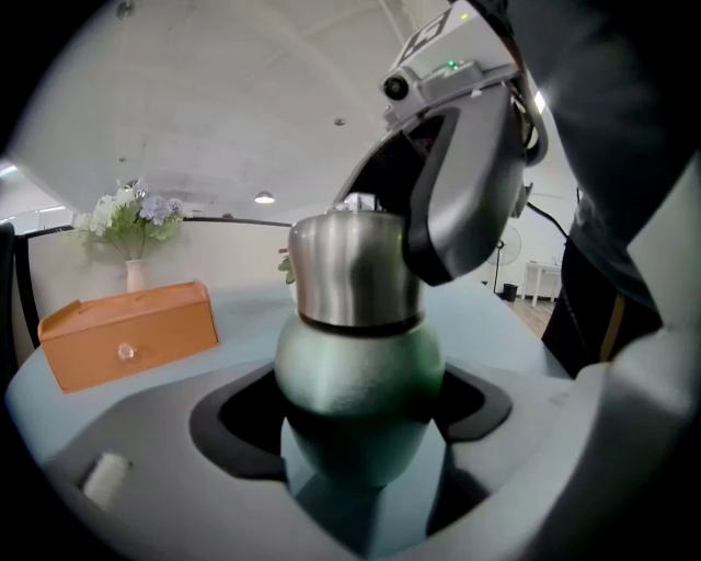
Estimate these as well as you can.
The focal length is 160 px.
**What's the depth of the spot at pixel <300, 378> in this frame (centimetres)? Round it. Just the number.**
7

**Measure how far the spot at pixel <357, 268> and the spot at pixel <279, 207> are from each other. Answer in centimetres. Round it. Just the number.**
597

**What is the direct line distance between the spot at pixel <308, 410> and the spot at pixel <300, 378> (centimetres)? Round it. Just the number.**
2

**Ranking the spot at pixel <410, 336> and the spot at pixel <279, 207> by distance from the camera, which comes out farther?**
spot at pixel <279, 207>

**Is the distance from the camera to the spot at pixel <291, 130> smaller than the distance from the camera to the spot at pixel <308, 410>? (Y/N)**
N

